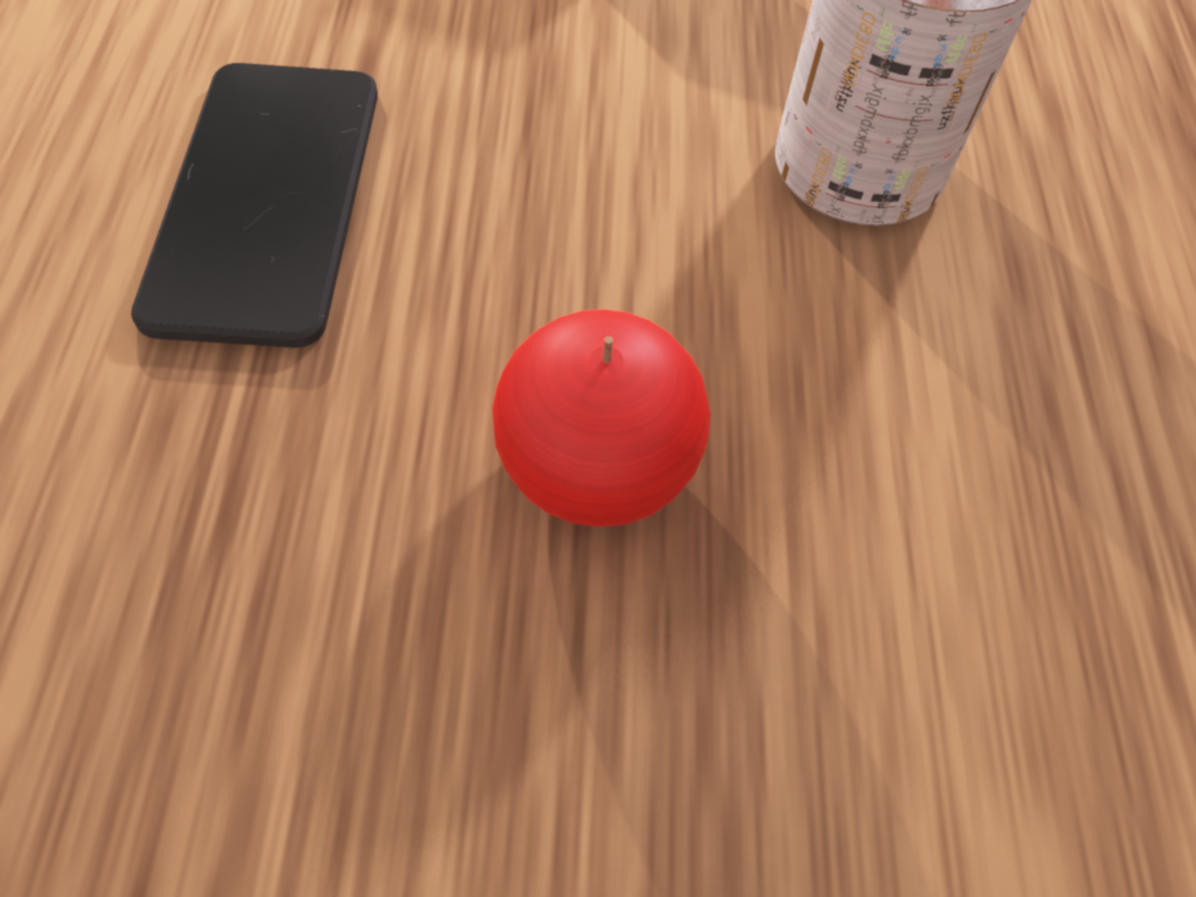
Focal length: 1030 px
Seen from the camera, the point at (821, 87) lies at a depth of 15.2 inches.
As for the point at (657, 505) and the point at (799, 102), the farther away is the point at (799, 102).
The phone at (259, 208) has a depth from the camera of 16.0 inches.
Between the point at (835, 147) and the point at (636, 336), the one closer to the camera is the point at (636, 336).
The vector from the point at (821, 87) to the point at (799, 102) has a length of 0.7 inches.
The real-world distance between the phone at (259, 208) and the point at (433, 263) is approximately 2.8 inches.
